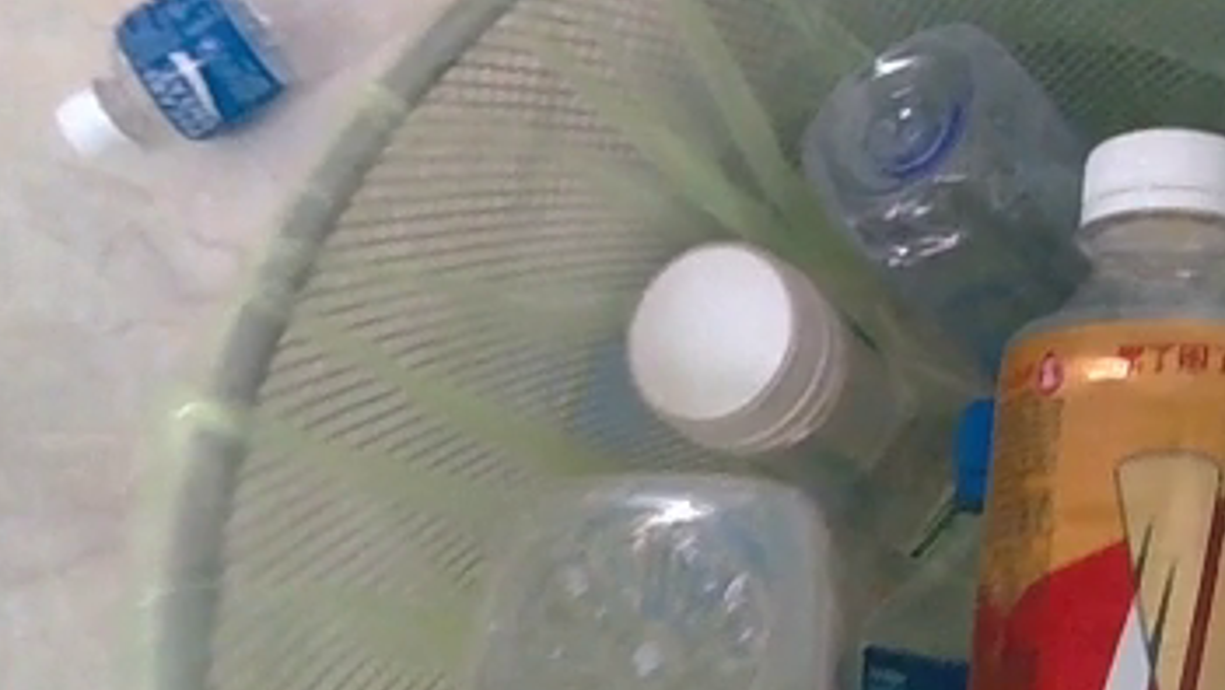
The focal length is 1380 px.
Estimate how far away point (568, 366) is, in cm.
26.2
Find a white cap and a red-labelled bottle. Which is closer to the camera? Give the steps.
White cap: pixel (729, 359), depth ≈ 26.9 cm
Red-labelled bottle: pixel (1167, 593), depth ≈ 20.6 cm
Compare the depths: 20.6 < 26.9
Closer: red-labelled bottle
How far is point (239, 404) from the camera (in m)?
0.205
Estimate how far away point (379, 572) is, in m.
0.211
